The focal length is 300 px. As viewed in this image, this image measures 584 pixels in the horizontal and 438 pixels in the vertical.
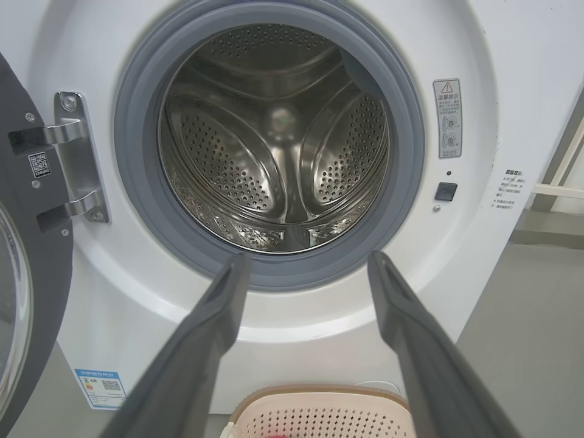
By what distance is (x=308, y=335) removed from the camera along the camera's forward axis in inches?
17.20

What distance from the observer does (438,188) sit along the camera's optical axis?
0.349m

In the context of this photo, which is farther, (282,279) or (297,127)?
(297,127)

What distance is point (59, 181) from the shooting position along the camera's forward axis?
30.1 cm

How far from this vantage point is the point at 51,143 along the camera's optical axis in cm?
29.2

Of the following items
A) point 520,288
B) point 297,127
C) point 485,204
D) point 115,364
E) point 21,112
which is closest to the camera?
point 21,112

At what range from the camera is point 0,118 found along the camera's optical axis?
0.241 m

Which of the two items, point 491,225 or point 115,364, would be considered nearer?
point 491,225

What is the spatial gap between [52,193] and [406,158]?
368 millimetres

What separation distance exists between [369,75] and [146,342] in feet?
1.533

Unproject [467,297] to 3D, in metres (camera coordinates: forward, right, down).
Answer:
(0.401, 0.253, 0.113)

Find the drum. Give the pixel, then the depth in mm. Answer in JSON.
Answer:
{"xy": [277, 146], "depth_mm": 697}

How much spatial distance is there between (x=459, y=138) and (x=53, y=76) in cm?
42.5

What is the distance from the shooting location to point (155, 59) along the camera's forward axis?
29.1 cm

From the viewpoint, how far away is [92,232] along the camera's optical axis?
0.375 m

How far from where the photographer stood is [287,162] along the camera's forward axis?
711 millimetres

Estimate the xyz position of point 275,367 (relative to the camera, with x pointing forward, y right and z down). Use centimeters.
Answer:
(46.1, -2.5, 23.9)

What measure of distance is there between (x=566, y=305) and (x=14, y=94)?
55.65 inches
